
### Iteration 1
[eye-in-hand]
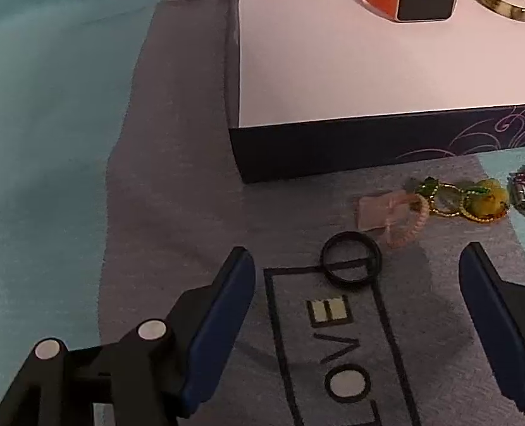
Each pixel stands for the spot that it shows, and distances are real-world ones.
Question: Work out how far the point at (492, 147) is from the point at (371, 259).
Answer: 80 mm


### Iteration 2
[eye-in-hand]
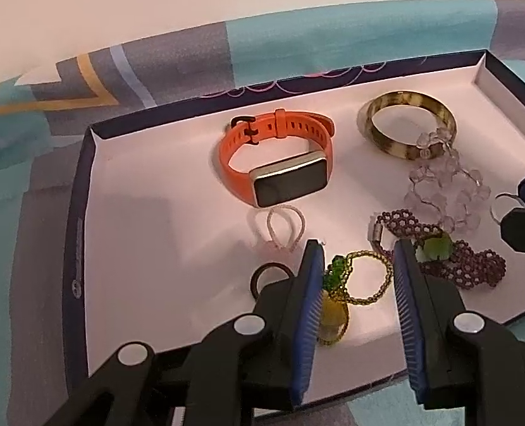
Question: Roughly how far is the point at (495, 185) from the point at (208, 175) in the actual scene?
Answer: 175 mm

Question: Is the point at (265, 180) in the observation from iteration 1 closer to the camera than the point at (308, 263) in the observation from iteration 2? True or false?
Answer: false

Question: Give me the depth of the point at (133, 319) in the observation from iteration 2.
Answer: 183 mm

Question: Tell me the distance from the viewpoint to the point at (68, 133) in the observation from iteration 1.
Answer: 191 mm

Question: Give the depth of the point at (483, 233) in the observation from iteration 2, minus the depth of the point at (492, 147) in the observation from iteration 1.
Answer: 33 mm

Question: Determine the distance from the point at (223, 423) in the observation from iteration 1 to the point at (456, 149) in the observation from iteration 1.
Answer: 143 mm

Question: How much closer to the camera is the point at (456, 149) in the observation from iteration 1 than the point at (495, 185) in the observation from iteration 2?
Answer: 51 mm

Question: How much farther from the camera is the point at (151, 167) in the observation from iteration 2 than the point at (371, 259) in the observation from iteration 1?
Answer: 103 mm

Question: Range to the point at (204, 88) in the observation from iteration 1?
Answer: 196 mm

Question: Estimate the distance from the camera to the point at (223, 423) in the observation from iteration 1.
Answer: 114 mm

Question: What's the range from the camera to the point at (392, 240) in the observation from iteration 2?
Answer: 193 mm

